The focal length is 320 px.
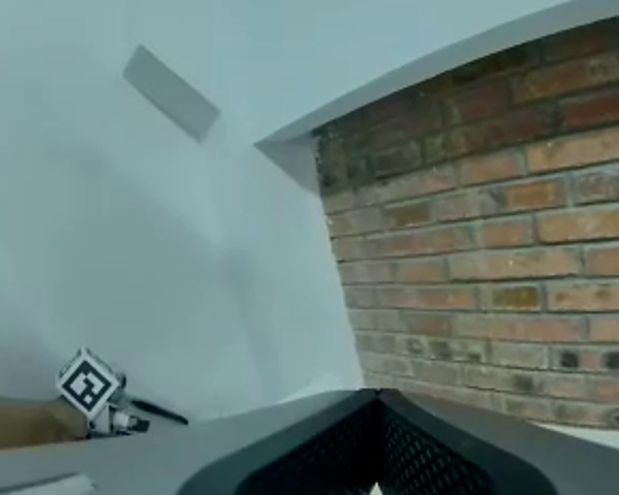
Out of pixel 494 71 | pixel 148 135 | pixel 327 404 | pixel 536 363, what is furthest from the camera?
pixel 148 135

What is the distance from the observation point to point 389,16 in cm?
38.2

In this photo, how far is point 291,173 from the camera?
2.451 ft

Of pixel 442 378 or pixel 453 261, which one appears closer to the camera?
pixel 453 261

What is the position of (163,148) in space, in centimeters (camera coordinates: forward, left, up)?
(71.5, 33.9, 22.1)

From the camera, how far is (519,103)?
0.401m

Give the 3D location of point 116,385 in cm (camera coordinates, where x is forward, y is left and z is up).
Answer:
(41.6, 27.3, -18.7)

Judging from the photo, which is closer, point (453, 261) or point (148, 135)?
point (453, 261)

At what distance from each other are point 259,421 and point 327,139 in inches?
27.83

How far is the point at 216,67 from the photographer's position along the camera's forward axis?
639mm

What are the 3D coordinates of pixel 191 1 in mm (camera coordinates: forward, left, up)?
(599, 282, 524)

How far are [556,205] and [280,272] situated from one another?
555 millimetres

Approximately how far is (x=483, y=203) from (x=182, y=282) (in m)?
0.642

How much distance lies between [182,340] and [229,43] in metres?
0.660

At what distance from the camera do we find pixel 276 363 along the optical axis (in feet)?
2.278

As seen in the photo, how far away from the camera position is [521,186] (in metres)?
0.430

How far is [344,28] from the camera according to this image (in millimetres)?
444

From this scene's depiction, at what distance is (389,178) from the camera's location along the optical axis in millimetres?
621

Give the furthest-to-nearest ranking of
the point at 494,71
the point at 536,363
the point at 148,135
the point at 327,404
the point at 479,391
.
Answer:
the point at 148,135, the point at 479,391, the point at 536,363, the point at 494,71, the point at 327,404

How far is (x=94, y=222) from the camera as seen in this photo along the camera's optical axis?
0.628 m

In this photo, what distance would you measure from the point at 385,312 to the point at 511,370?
29.7cm

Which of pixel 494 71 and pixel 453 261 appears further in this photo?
pixel 453 261

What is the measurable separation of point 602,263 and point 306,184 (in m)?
0.630
